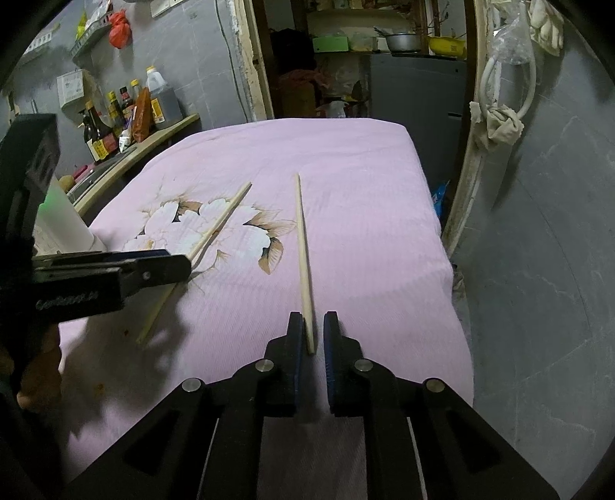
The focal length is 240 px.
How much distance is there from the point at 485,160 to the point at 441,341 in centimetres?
76.9

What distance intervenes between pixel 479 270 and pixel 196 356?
992mm

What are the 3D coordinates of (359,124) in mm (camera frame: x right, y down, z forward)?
(82, -219, 333)

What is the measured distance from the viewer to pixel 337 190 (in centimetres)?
21.6

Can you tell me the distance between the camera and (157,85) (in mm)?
494

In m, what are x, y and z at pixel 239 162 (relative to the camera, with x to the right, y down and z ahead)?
(-0.090, -0.127, 0.280)

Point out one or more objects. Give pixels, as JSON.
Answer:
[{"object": "grey wall", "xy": [538, 231]}]

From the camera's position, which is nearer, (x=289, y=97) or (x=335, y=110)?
(x=289, y=97)

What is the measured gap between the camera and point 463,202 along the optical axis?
2.405 feet

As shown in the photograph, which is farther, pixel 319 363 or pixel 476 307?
pixel 476 307

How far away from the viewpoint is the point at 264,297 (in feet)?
0.473

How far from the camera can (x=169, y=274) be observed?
13.6 cm

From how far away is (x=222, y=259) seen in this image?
0.172 meters

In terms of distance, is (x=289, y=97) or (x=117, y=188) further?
(x=289, y=97)

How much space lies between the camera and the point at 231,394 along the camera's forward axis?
0.206ft

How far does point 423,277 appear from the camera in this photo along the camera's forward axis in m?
0.142

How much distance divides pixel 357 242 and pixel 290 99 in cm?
149.7

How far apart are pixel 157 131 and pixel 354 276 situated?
0.883 meters
